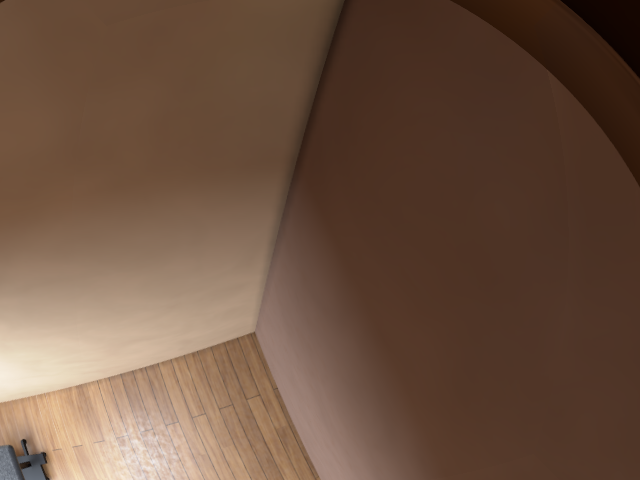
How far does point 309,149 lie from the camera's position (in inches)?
25.55

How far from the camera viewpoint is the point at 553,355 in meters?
0.246

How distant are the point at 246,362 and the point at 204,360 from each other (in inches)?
16.02

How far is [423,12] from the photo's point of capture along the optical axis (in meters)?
0.273

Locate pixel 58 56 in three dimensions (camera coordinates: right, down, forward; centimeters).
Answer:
(-33.4, -23.5, 25.7)

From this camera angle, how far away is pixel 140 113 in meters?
0.417

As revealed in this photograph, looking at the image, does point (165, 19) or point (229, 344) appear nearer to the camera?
point (165, 19)

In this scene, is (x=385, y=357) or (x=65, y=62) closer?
(x=65, y=62)

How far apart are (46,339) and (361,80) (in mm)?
1577

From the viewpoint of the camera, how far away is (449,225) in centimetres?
35.2

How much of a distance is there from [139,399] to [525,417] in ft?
10.333

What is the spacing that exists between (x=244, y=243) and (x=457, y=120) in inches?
33.45

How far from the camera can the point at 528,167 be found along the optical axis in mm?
235

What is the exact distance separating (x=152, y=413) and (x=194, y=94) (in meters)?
3.008

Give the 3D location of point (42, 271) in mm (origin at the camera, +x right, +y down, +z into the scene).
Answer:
(-745, 85, 617)

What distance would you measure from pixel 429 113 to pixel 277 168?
0.462 m

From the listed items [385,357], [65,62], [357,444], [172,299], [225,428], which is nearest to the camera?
[65,62]

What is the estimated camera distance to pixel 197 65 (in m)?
0.392

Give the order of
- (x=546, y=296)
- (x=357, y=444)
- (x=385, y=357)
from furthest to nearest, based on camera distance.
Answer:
1. (x=357, y=444)
2. (x=385, y=357)
3. (x=546, y=296)

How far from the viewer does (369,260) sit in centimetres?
55.2

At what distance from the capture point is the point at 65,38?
243mm

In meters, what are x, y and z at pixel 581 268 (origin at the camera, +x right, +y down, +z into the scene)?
(0.225, 0.025, 0.207)
